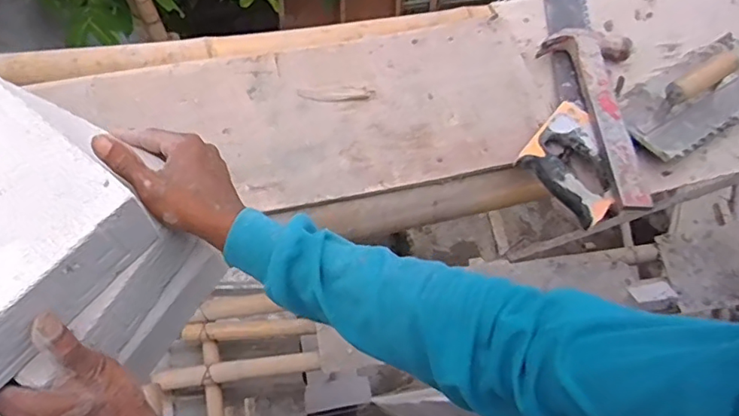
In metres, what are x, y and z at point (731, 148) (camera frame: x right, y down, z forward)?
(0.439, -0.073, 0.696)

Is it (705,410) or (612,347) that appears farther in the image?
(612,347)

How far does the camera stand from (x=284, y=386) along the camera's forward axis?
7.897 feet

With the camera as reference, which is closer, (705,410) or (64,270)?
(705,410)

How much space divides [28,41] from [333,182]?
2.25 m

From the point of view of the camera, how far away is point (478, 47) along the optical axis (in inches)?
29.36

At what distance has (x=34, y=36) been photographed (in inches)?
90.03

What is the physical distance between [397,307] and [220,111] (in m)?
0.39

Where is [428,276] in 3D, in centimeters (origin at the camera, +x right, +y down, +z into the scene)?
(4.3, 5.1, 41.6)

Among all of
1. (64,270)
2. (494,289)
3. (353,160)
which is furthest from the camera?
(353,160)

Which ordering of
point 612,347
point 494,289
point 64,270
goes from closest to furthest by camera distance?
point 612,347, point 64,270, point 494,289

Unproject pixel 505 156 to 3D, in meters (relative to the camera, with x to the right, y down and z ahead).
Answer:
(0.161, -0.062, 0.669)

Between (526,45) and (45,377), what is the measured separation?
0.66 metres

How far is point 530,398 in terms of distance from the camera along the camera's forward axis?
357 mm

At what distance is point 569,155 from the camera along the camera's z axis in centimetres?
67.1

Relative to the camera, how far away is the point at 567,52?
28.91 inches

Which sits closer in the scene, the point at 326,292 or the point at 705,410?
the point at 705,410

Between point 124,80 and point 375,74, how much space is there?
1.037ft

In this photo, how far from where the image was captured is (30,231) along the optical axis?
1.185 feet

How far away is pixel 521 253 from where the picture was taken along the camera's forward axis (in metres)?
2.42

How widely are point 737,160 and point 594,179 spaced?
190mm

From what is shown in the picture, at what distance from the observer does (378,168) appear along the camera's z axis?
25.70 inches

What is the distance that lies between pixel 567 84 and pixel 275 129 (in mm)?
372
